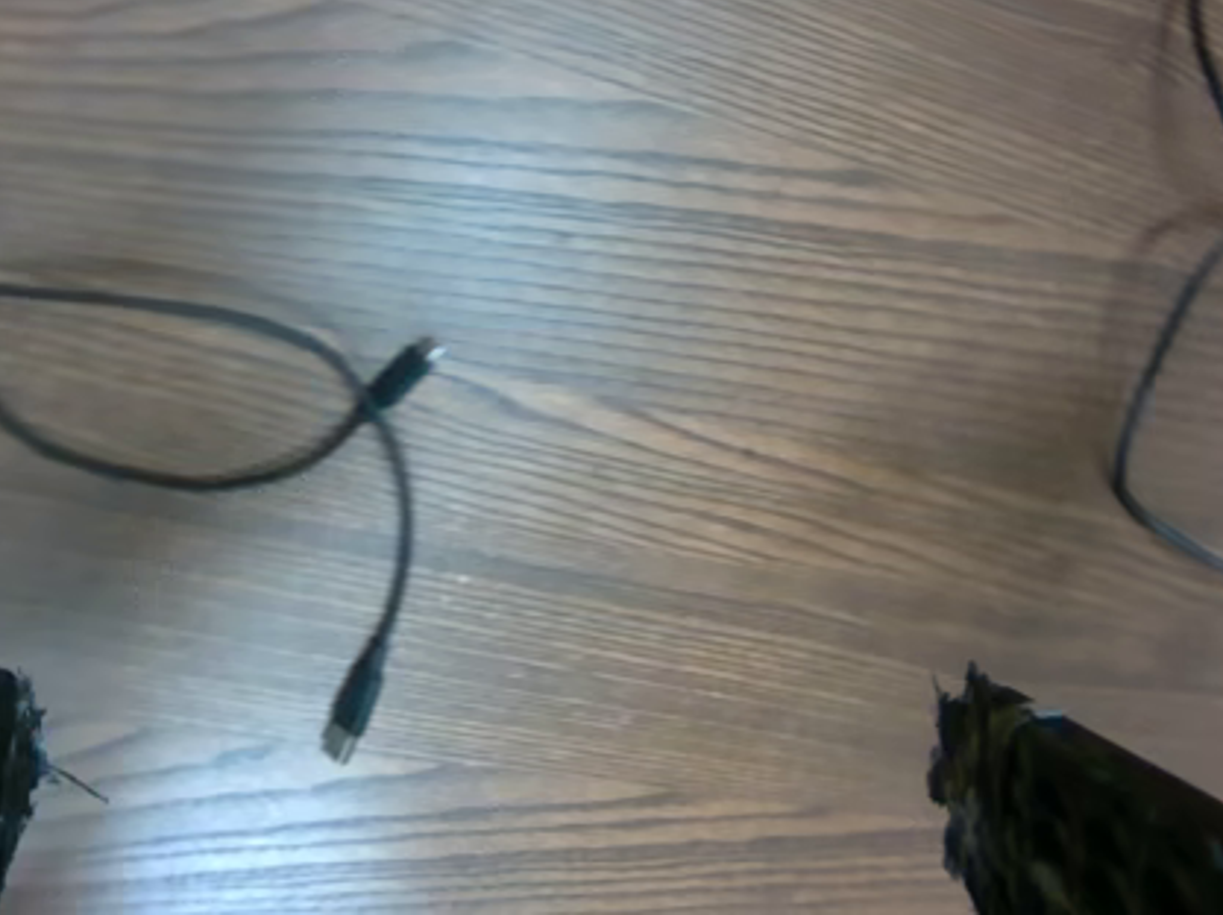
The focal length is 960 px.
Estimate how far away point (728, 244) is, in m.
0.394
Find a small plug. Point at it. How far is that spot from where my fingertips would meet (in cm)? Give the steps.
Where the fingertips would meet: at (492, 726), depth ≈ 9.5 cm
Small plug: at (353, 708), depth ≈ 37.6 cm
Forward = object depth - fingertip depth = 37.6 - 9.5 = 28.1 cm
Right of the fingertips ≈ -5.8 cm
Down from the fingertips ≈ 9.2 cm
Total distance = √(forward² + right² + down²) = √(28.1² + (-5.8)² + 9.2²) = 30.1 cm
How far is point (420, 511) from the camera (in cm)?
37.9
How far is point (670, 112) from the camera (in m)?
0.381
